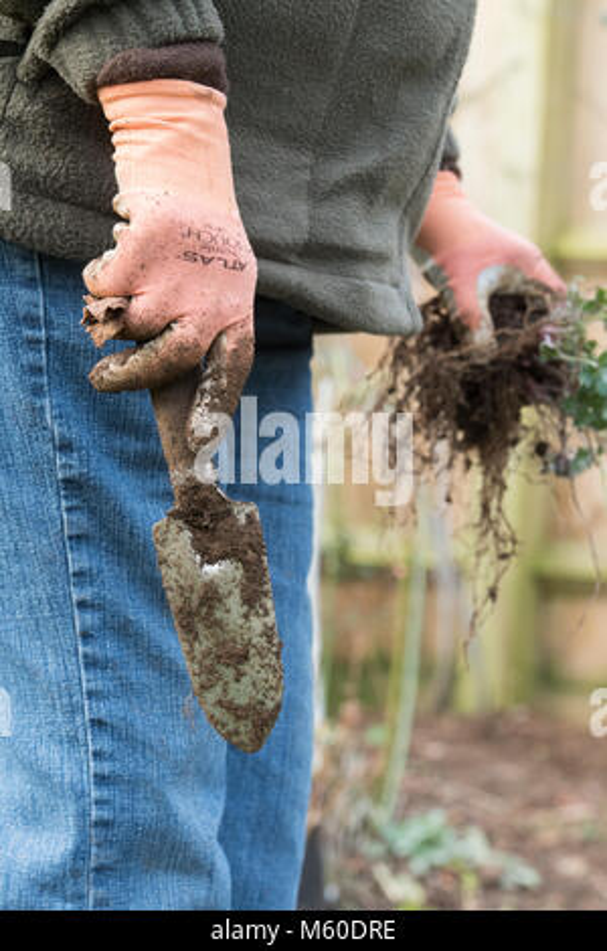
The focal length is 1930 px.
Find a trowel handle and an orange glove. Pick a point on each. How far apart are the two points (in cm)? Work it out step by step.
Trowel handle: pixel (177, 423), depth: about 112.9 cm
Orange glove: pixel (172, 237), depth: about 110.8 cm
Offset across the image: about 10.6 cm
Depth offset = 112.9 - 110.8 = 2.1 cm
Total distance = sqrt(offset across the image^2 + depth offset^2) = sqrt(10.6^2 + 2.1^2) = 10.8 cm
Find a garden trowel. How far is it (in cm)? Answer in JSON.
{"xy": [213, 573], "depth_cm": 112.7}
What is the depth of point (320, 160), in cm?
127.7
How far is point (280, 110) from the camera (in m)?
1.24
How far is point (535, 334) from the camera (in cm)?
157.9
